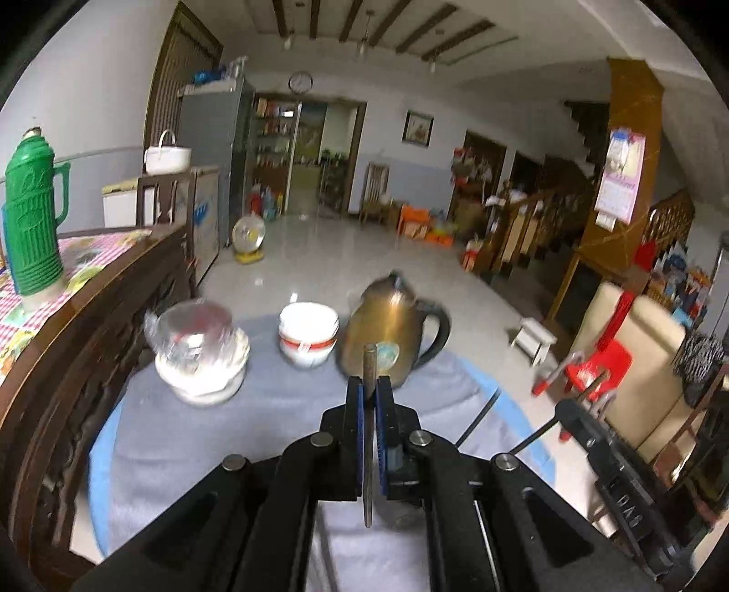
[request] Camera distance of pixel [411, 419]?
[reply] 9.5 cm
[request] How much is the distance from pixel [408, 515] to pixel [587, 320]?
[reply] 185.9 cm
[request] Now find how far pixel [411, 419] is from pixel [433, 216].
[reply] 479.8 cm
[request] Can you see whether pixel [433, 216] or pixel [408, 515] is farther from the camera?
[reply] pixel [433, 216]
[request] Taking 80 cm as the threshold, is pixel [218, 434] beyond it from the camera?
[reply] no
[request] Please report the distance between the lens and pixel [325, 223].
[reply] 412.4 cm
[request] Where along the depth axis is pixel [587, 320], counting from the camera?
[reply] 143.3 cm
